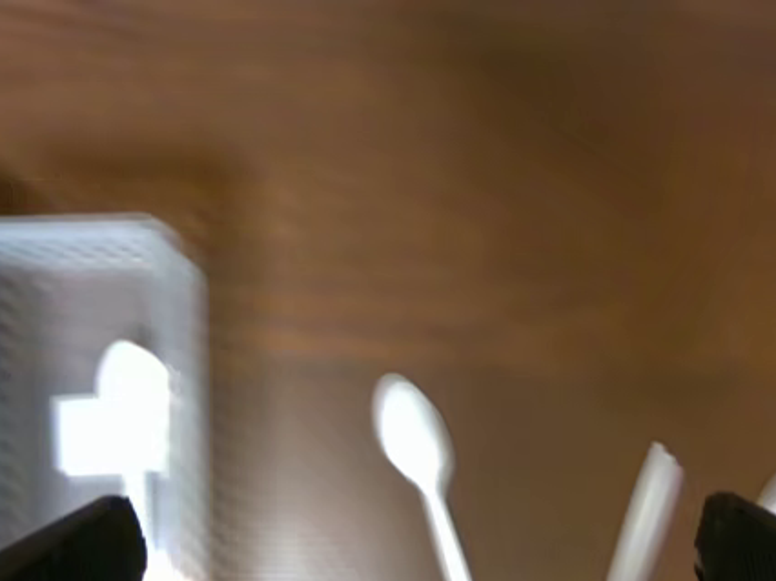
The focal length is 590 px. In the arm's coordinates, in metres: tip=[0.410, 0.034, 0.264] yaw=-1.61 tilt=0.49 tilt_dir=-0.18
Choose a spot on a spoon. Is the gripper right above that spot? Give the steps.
Spoon: at (407, 419)
Where the gripper would land: (375, 404)
Offset right in the picture ≈ 0.019 m
Offset up in the picture ≈ -0.009 m
Picture right, in the arm's axes = (cos(yaw), sin(yaw)) = (cos(-1.61), sin(-1.61)) = (-0.039, -0.999)
Picture up, in the arm's axes = (-sin(yaw), cos(yaw)) = (0.999, -0.039)
Move = offset right × picture right + offset up × picture up = 0.019 × (-0.039, -0.999) + (-0.009) × (0.999, -0.039) = (-0.010, -0.019) m
Goal = tip + move = (0.410, 0.034) + (-0.010, -0.019) = (0.400, 0.015) m
Length of the move = √((-0.010)² + (-0.019)²) = 0.021 m
Lined up (within 0.02 m)? 0.021 ≥ 0.02, so no
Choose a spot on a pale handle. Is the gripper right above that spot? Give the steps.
Pale handle: at (658, 483)
Where the gripper would land: (375, 404)
Offset right in the picture ≈ 0.183 m
Offset up in the picture ≈ -0.051 m
Picture right, in the arm's axes = (cos(yaw), sin(yaw)) = (cos(-1.61), sin(-1.61)) = (-0.039, -0.999)
Picture up, in the arm's axes = (-sin(yaw), cos(yaw)) = (0.999, -0.039)
Move = offset right × picture right + offset up × picture up = 0.183 × (-0.039, -0.999) + (-0.051) × (0.999, -0.039) = (-0.058, -0.181) m
Goal = tip + move = (0.410, 0.034) + (-0.058, -0.181) = (0.352, -0.147) m
Length of the move = √((-0.058)² + (-0.181)²) = 0.190 m
Lined up (within 0.02 m)? 0.190 ≥ 0.02, so no
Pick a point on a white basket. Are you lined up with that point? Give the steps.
White basket: at (15, 294)
Where the gripper would land: (375, 404)
Offset right in the picture ≈ -0.215 m
Offset up in the picture ≈ 0.064 m
Picture right, in the arm's axes = (cos(yaw), sin(yaw)) = (cos(-1.61), sin(-1.61)) = (-0.039, -0.999)
Picture up, in the arm's axes = (-sin(yaw), cos(yaw)) = (0.999, -0.039)
Move = offset right × picture right + offset up × picture up = -0.215 × (-0.039, -0.999) + 0.064 × (0.999, -0.039) = (0.072, 0.212) m
Goal = tip + move = (0.410, 0.034) + (0.072, 0.212) = (0.482, 0.246) m
Length of the move = √(0.072² + 0.212²) = 0.224 m
Lined up (within 0.02 m)? 0.224 ≥ 0.02, so no
